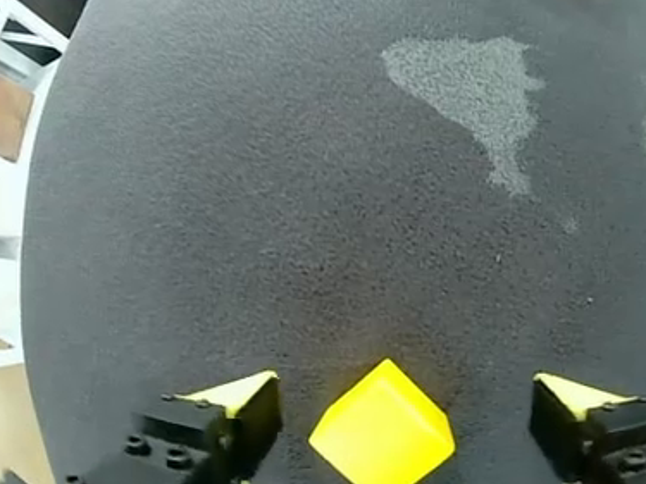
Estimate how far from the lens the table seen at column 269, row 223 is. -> 13.1cm
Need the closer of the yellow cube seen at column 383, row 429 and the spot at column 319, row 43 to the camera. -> the yellow cube seen at column 383, row 429
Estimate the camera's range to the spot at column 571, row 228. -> 10.7cm
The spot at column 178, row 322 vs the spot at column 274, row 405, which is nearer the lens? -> the spot at column 274, row 405
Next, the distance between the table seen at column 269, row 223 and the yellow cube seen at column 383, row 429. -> 8.0cm
